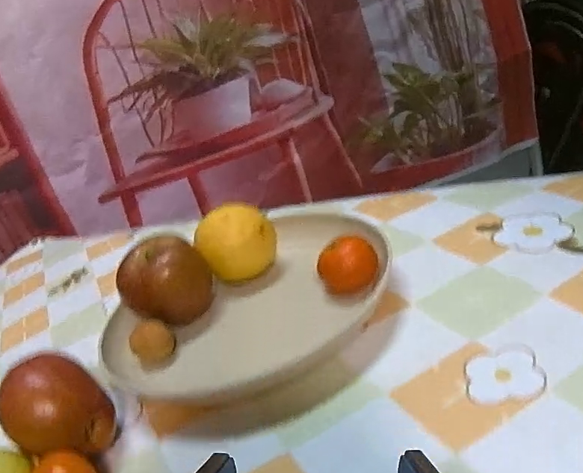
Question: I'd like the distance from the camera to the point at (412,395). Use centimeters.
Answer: 25.5 centimeters

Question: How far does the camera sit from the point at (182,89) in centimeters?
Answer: 94.3 centimeters

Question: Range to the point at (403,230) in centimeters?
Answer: 41.2 centimeters

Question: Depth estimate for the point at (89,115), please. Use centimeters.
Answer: 89.6 centimeters

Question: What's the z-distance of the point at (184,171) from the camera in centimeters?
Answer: 98.9 centimeters

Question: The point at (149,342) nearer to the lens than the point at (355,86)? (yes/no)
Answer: yes

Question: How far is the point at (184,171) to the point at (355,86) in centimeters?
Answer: 36.5 centimeters

